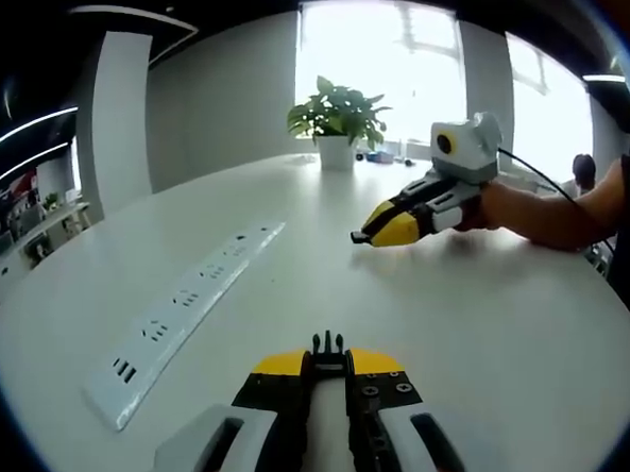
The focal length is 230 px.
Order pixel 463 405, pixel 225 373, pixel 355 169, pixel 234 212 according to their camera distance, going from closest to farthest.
pixel 463 405
pixel 225 373
pixel 234 212
pixel 355 169

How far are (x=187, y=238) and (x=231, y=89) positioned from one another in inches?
92.61

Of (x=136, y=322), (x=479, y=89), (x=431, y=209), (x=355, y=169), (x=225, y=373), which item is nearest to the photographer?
(x=225, y=373)

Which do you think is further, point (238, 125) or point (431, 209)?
point (238, 125)

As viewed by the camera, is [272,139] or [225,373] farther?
[272,139]

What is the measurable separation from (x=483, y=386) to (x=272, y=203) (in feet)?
1.335

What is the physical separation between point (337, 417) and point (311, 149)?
2221 mm

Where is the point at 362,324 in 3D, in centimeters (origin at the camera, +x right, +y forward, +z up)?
(3.3, 14.5, -6.1)

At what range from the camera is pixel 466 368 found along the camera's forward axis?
99mm

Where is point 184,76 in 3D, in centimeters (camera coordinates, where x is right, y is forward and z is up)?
(-154.7, 181.7, 190.5)

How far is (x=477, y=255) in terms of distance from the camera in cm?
22.3

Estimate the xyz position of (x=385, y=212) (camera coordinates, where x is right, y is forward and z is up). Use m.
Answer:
(0.074, 0.229, 0.026)

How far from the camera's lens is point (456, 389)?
0.287 ft

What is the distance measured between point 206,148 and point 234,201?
2.209 metres

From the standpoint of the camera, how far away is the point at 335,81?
73.55 inches

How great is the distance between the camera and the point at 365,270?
20.6 cm

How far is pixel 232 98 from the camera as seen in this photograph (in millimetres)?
1937

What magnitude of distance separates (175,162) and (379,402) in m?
2.924

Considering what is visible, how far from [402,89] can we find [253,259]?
2280mm

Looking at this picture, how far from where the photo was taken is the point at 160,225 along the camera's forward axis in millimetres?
337

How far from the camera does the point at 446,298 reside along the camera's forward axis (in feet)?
0.532

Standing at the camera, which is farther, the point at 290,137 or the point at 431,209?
the point at 290,137

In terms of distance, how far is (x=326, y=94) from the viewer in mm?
731
